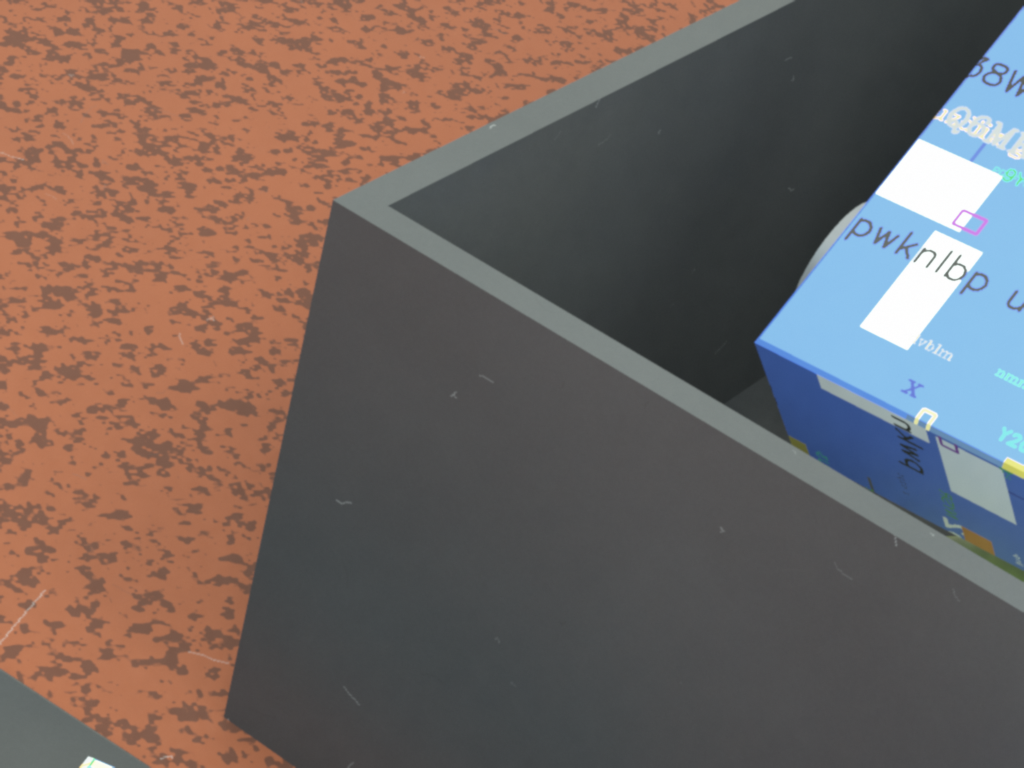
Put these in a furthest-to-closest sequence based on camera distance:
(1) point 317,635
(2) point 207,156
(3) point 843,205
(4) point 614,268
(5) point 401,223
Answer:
(2) point 207,156
(3) point 843,205
(4) point 614,268
(1) point 317,635
(5) point 401,223

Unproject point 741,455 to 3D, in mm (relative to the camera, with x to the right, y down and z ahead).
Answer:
(37, 11, 465)

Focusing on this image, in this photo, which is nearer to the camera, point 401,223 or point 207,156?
point 401,223

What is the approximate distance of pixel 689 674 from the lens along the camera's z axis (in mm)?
489

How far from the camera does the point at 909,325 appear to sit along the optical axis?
51.6cm

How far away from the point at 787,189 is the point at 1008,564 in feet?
0.439

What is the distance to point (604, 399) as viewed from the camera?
0.478m

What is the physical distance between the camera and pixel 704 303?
64.4cm

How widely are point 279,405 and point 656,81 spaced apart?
0.443 ft

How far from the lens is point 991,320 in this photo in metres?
0.512

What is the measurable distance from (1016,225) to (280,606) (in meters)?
0.153

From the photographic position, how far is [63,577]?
58.9cm

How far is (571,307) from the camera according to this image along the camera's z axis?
58.6 centimetres

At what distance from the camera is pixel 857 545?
1.503ft

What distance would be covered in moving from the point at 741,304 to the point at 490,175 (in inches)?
5.86

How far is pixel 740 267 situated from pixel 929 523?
7.4 centimetres

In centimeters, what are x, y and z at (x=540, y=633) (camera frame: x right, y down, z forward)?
(0.5, 4.3, 50.6)

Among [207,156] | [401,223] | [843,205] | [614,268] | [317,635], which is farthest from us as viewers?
[207,156]

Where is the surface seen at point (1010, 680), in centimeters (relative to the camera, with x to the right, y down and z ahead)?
(7.7, 4.6, 45.0)

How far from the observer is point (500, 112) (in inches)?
30.88

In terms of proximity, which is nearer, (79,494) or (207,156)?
(79,494)
